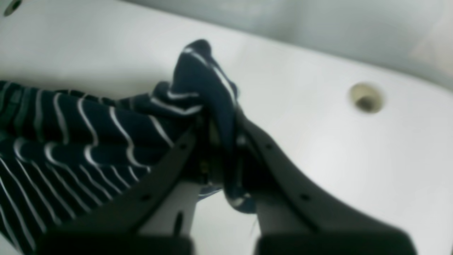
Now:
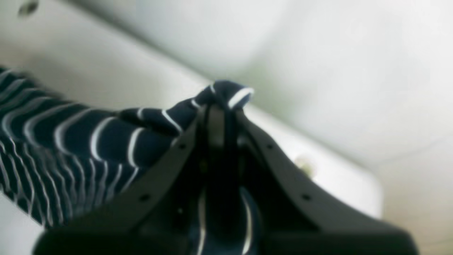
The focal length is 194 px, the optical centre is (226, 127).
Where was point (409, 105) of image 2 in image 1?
out of view
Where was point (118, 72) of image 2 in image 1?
[108, 41]
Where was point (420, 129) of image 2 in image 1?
out of view
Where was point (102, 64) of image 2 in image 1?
[89, 37]
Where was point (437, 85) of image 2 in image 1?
out of view
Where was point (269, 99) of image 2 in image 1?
[295, 34]
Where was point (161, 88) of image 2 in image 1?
[160, 50]
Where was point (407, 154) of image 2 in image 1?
out of view
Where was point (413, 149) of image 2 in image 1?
out of view
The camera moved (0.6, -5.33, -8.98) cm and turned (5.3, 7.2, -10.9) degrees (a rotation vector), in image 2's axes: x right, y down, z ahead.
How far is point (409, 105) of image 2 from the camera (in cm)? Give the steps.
Match in image 1: out of view, so can't triangulate
Estimated depth: about 40.3 cm
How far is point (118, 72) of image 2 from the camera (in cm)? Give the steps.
Match in image 1: (108, 41)
Lens distortion: small
Corrected for the turn = (108, 41) rotated by (-5.3, -7.2, 10.9) degrees = (96, 32)
Shift in y = 32 - 72 = -40 px
Pixels from centre = 32 - 127 = -95 px
Depth = (focal length * move down - pixels from centre * move ahead) / shift = (194 * (-5.33) - (-95) * (-8.98)) / (-40) = (-1034.02 - 853.1) / (-40) = -1887.12 / (-40) = 47.2 cm
